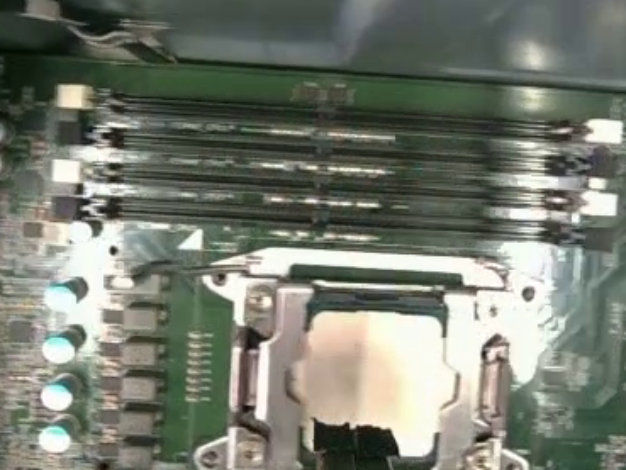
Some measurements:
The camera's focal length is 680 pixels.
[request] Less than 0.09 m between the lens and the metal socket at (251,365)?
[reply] nope
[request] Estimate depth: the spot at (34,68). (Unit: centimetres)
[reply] about 19.7 cm
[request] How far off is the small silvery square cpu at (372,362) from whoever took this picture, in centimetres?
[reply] about 20.2 cm
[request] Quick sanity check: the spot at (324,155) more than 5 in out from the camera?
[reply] yep
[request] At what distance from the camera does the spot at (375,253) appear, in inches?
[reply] about 8.1 in
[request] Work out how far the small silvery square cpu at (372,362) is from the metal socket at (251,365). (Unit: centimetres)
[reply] about 3.6 cm
